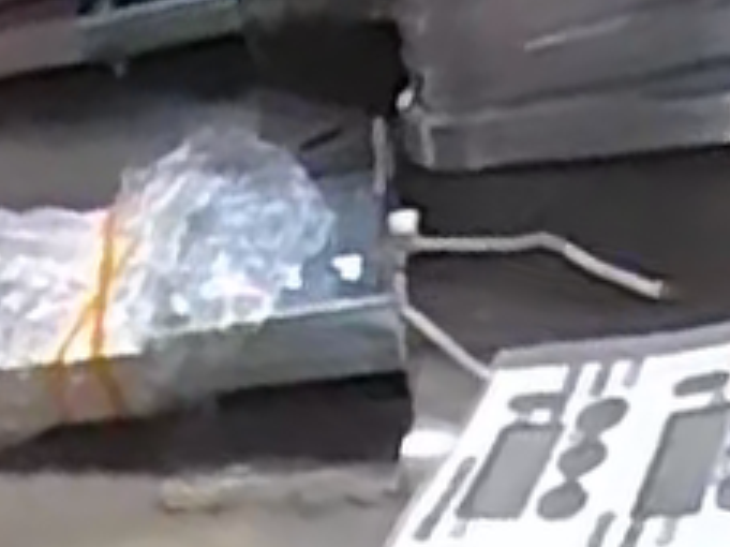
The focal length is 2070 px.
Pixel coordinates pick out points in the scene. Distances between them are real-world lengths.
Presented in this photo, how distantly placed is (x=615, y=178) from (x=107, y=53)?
0.140 m

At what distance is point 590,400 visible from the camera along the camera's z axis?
14.29 inches

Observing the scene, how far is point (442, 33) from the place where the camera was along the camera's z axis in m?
0.479

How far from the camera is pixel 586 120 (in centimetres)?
48.8

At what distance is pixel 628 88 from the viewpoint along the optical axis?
1.588 ft

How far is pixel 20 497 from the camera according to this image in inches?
14.71

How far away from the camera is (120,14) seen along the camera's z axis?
536 mm

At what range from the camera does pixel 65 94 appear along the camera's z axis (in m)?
0.544

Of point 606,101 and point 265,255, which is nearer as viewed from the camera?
point 265,255

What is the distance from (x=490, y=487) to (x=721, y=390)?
1.66 inches

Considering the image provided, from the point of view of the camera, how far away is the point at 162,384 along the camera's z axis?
37.4cm

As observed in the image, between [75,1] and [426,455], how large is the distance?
0.212 m

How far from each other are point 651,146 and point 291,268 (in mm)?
137

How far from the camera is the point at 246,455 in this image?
377 mm

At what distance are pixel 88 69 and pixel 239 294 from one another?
0.186 meters

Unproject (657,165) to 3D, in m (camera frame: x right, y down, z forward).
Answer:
(0.067, -0.025, 0.492)

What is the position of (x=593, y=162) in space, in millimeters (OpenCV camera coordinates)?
(53, -26, 493)

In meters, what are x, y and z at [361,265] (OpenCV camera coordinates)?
(-0.001, -0.001, 0.382)

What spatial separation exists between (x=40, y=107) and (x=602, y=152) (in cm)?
15.0
